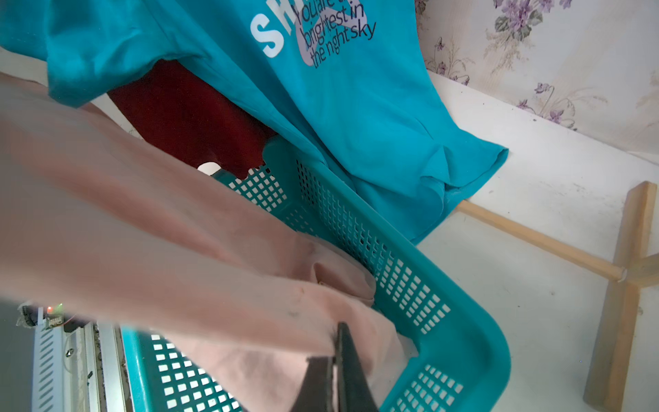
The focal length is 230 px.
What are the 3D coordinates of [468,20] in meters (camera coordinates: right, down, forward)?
(0.264, -0.332, 0.446)

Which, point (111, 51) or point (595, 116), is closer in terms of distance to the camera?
point (111, 51)

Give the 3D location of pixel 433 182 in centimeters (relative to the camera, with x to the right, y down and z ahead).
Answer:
(14.8, -2.9, 33.7)

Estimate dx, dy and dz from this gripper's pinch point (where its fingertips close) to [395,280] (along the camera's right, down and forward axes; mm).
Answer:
(70, 28, 161)

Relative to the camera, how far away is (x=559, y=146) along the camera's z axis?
372 millimetres

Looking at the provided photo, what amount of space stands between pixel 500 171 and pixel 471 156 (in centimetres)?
4.8

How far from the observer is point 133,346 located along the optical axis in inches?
8.54

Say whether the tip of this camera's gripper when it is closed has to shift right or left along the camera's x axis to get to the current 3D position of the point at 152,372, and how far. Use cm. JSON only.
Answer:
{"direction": "left", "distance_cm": 16.4}

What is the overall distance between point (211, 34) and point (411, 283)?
0.282m

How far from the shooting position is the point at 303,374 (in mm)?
126

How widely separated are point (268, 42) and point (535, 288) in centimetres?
39.3

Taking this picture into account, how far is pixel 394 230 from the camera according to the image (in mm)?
231

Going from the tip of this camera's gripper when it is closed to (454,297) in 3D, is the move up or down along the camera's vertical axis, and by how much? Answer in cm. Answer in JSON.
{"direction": "down", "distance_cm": 2.1}

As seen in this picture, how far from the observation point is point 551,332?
0.253m

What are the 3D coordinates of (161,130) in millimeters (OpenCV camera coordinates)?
(-174, -71, 236)

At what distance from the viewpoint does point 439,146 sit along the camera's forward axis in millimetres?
365

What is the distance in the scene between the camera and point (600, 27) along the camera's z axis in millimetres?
327

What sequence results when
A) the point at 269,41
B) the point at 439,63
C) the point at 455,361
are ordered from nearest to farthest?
the point at 455,361
the point at 269,41
the point at 439,63

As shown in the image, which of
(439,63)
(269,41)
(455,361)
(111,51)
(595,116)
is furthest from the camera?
(439,63)

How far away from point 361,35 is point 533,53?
1.046ft

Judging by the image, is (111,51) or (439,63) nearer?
(111,51)

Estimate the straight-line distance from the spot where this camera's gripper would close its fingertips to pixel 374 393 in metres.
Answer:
0.103

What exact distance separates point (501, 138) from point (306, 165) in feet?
1.130

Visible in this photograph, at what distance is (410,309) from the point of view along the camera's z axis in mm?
258

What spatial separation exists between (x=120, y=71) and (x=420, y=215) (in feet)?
1.126

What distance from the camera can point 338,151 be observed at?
317 millimetres

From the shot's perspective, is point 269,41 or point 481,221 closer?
point 269,41
